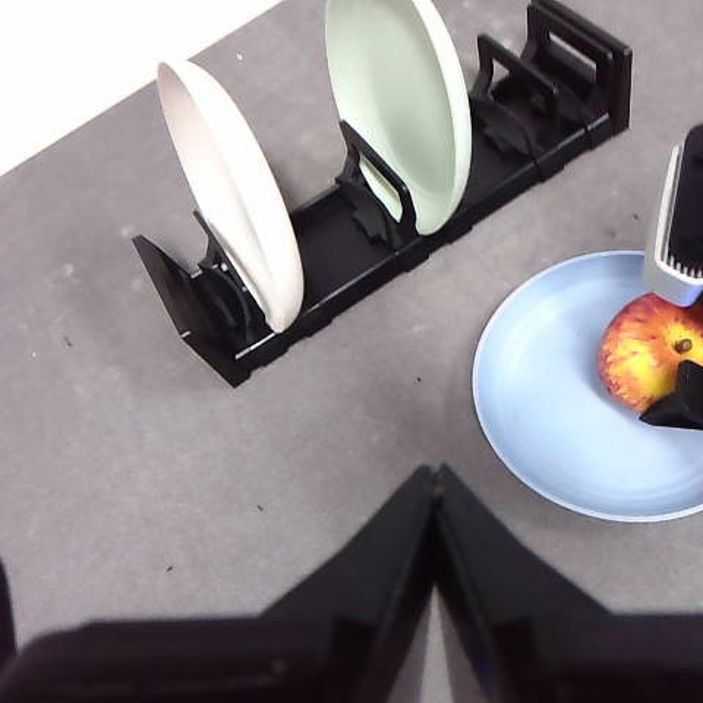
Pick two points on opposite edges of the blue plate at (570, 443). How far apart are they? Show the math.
Physical size ~ 18.6 cm
Edge pixels: (529, 280), (657, 519)
Apparent size = sqrt((657 - 529)**2 + (519 - 280)**2) = 271 px
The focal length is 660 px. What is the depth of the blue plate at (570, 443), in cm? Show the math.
Distance from the camera = focal length * physical size / apparent size = 660 * 18.6 / 271 = 45.3 cm
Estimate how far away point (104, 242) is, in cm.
63.8
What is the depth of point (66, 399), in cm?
55.5
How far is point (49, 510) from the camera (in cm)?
50.5
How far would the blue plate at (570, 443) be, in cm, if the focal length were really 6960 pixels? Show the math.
Distance from the camera = focal length * physical size / apparent size = 6960 * 18.6 / 271 = 477.7 cm
